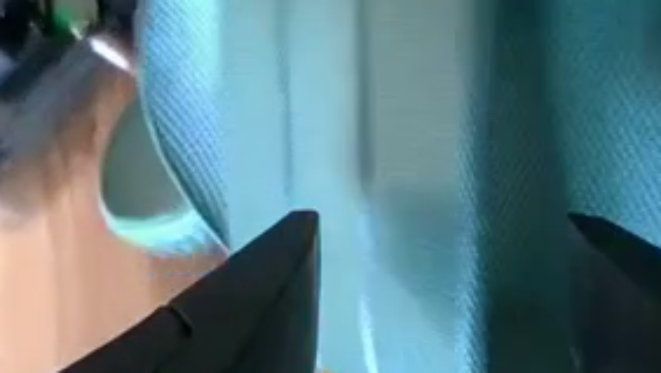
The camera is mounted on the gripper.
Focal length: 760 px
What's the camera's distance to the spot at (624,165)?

Somewhere near 115 mm.

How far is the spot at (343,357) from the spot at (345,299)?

12 mm or so.

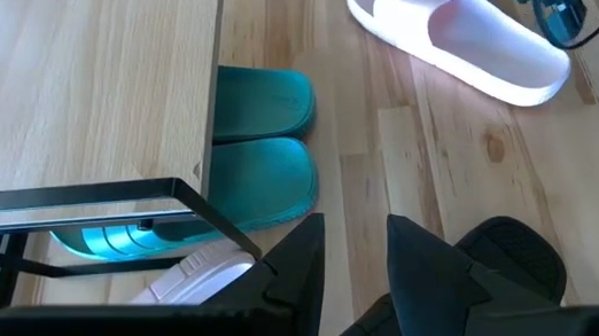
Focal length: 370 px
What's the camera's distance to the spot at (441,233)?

Somewhere near 327 mm.

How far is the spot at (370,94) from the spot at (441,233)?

163 mm or so.

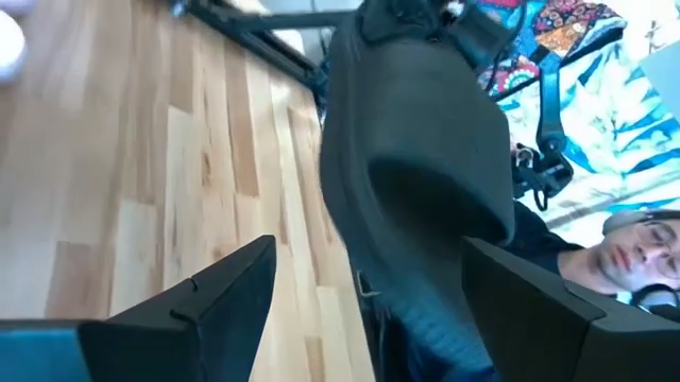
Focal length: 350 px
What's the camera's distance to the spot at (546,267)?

Somewhere near 892 mm.

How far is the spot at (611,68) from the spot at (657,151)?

530 mm or so.

